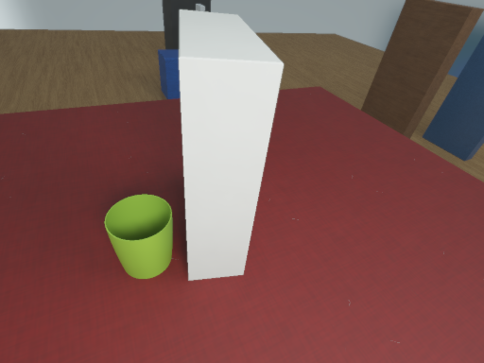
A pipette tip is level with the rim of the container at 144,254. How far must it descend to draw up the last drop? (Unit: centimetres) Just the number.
7
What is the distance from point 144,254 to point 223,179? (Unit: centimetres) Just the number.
12
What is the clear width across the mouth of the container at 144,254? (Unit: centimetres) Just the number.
6
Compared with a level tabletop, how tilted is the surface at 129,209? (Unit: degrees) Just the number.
88
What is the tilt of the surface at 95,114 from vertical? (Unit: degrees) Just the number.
90
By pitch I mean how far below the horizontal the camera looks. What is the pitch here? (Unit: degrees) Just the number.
39
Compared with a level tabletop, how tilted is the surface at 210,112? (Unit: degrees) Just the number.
90
